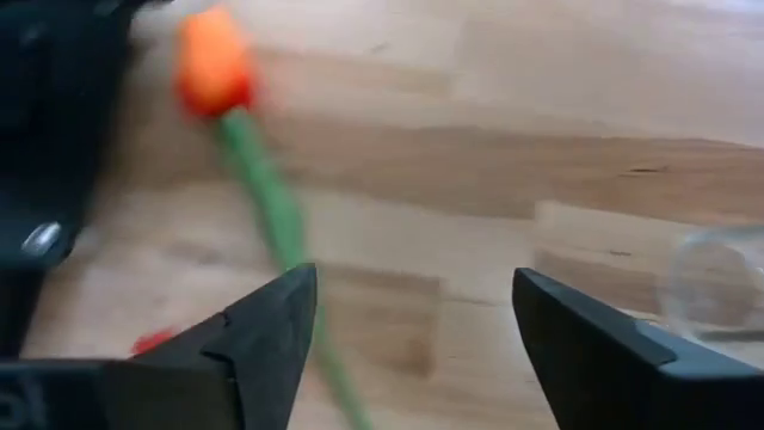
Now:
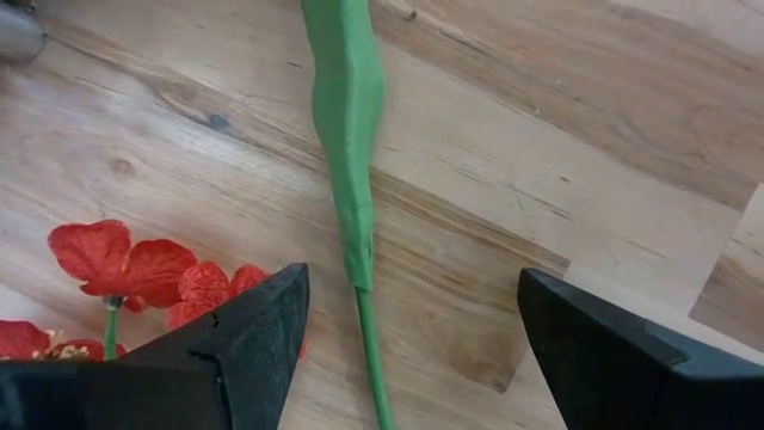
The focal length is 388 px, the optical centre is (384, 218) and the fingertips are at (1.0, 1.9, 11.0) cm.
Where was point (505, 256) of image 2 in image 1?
[400, 290]
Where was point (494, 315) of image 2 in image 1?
[406, 329]
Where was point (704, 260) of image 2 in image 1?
[524, 253]
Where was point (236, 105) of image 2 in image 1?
[217, 246]
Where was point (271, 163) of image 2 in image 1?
[242, 275]
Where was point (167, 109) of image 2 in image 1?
[178, 260]
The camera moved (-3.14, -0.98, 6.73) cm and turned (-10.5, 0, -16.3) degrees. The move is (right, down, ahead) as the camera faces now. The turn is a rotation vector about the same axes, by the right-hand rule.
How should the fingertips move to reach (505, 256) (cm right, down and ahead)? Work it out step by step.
Same point in image 1: (400, 290)
Lens distortion: small
With the camera's turn undone = (400, 290) rotated by (10.5, 0, 16.3) degrees = (389, 221)
Shift in x = 389 - 505 = -116 px
Pixels from centre = 389 - 384 = 5 px
Depth = (focal length × move right - pixels from centre × move ahead) / shift = (388 × (-3.14) - 5 × 6.73) / (-116) = (-1218.32 - 33.65) / (-116) = -1251.97 / (-116) = 10.8 cm
Right of the camera = (x - centre x) × depth / focal length = (505 - 384) × 10.8 / 388 = 3.4 cm
Down from the camera = (y - centre y) × depth / focal length = (256 - 218) × 10.8 / 388 = 1.1 cm
Offset = (right, down, depth) - fingertips = (3.4, 1.1, 10.8) - (1.0, 1.9, 11.0) = (2.4, -0.8, -0.2) cm
Between the fingers? maybe
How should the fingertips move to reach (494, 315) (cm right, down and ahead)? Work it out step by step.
Same point in image 1: (406, 329)
Lens distortion: small
With the camera's turn undone = (406, 329) rotated by (10.5, 0, 16.3) degrees = (384, 258)
Shift in x = 384 - 494 = -110 px
Pixels from centre = 384 - 384 = 0 px
Depth = (focal length × move right - pixels from centre × move ahead) / shift = (388 × (-3.14) - 0 × 6.73) / (-110) = (-1218.32 - 0) / (-110) = -1218.32 / (-110) = 11.1 cm
Right of the camera = (x - centre x) × depth / focal length = (494 - 384) × 11.1 / 388 = 3.1 cm
Down from the camera = (y - centre y) × depth / focal length = (315 - 218) × 11.1 / 388 = 2.8 cm
Offset = (right, down, depth) - fingertips = (3.1, 2.8, 11.1) - (1.0, 1.9, 11.0) = (2.1, 0.9, 0.1) cm
Between the fingers? maybe
